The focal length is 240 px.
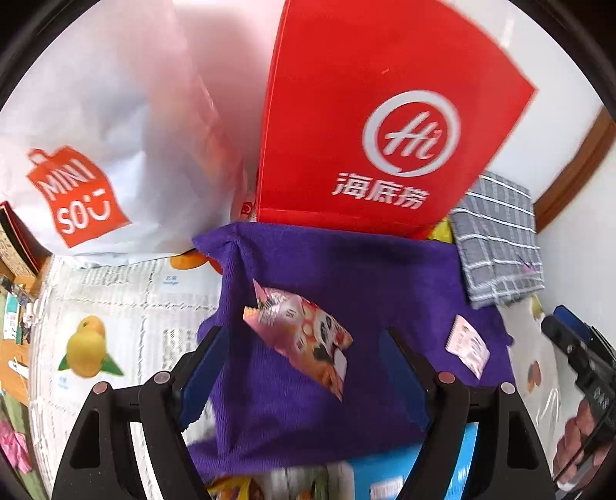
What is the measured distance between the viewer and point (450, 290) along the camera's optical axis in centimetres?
26.6

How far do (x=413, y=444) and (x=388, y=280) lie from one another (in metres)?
0.176

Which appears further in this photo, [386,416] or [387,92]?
[386,416]

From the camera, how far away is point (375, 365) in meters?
0.205

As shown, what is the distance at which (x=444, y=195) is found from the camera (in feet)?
0.684

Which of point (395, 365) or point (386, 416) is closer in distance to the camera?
point (395, 365)

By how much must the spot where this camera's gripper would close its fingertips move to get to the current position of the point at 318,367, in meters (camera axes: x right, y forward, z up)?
(0.010, 0.018, -0.032)

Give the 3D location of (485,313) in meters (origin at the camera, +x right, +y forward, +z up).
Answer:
(0.241, 0.241, -0.061)

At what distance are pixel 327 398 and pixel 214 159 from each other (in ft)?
0.724

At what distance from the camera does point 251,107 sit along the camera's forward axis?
214mm

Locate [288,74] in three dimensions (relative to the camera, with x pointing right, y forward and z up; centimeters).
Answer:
(-0.9, 10.6, 11.5)

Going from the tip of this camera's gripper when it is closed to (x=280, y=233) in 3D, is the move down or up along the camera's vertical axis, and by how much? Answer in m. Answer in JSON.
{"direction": "up", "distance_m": 0.066}

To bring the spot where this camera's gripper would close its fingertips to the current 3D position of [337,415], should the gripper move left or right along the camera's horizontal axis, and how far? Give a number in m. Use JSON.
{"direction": "right", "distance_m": 0.029}

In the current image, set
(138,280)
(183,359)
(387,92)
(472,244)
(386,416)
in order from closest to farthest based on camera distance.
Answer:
(183,359), (387,92), (386,416), (138,280), (472,244)

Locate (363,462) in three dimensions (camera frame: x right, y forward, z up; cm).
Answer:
(4.2, 12.0, -13.7)

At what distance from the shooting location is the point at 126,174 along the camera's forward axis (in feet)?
0.358

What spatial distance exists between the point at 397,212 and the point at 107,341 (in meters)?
0.318

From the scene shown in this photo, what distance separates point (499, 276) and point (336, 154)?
273 mm

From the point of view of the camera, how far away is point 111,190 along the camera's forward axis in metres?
0.115

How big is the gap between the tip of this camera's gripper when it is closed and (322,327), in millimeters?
34

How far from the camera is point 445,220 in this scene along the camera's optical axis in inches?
10.86

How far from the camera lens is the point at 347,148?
161 mm

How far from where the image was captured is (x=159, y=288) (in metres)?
0.199

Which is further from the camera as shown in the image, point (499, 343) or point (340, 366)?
point (499, 343)

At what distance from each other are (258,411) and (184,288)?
5.14 inches

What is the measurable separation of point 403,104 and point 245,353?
0.221 metres

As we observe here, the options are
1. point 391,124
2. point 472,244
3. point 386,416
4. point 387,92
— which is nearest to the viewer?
point 387,92
